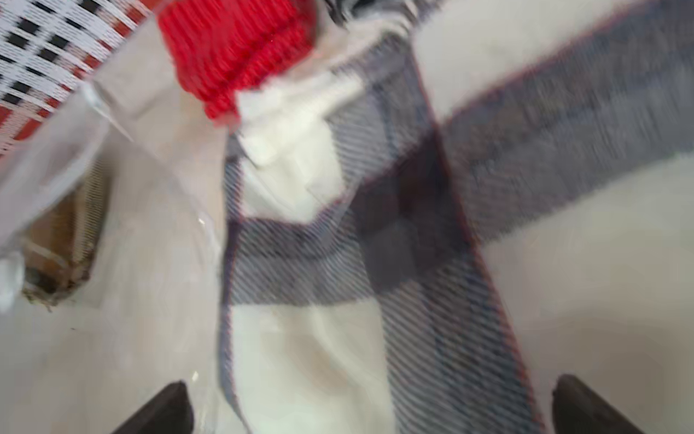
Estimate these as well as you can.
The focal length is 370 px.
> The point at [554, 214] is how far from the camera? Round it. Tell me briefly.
About 13 cm from the camera.
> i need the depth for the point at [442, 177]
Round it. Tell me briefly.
It's about 15 cm away.
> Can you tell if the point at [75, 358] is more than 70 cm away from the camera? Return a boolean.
False
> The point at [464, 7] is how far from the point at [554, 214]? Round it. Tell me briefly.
About 9 cm.
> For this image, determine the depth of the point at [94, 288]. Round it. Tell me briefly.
The point at [94, 288] sits about 40 cm away.
